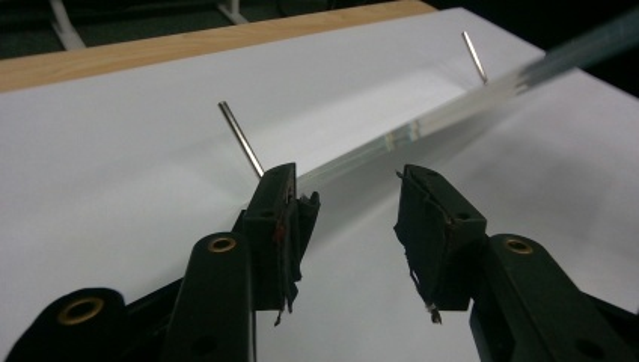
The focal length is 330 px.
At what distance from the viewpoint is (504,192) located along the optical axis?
277mm

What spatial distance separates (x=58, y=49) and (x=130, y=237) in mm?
1580

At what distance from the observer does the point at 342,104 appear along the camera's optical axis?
0.316 metres

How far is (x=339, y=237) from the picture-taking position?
215 mm

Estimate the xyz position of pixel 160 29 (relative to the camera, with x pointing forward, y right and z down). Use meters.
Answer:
(1.567, -0.768, -0.733)

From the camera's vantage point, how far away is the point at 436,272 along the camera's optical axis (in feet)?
0.251

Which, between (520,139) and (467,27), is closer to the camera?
(520,139)

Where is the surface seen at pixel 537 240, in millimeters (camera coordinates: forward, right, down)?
(248, 166, 45)

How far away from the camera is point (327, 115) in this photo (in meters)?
0.300

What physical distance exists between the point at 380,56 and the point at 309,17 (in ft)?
0.492

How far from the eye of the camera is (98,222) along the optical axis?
189mm

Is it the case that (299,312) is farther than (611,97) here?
No

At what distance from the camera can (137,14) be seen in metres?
1.614

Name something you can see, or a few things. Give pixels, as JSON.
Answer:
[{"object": "long clear acrylic strip", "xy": [392, 139]}]

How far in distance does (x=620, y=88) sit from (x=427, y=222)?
65.1 cm

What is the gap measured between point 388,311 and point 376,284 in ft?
0.056

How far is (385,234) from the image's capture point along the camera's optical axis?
0.223 meters

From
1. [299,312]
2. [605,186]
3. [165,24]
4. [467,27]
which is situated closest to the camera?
[299,312]
